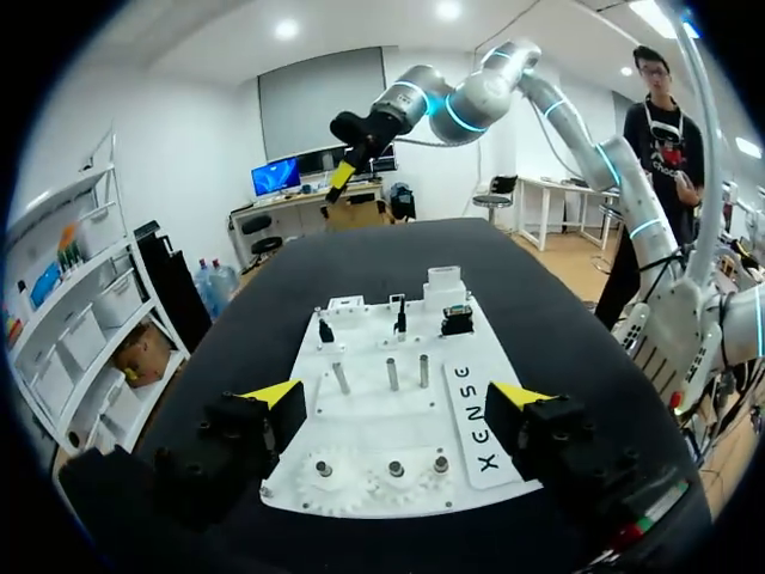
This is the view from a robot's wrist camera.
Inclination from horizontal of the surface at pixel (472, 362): 1°
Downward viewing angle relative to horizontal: 28°
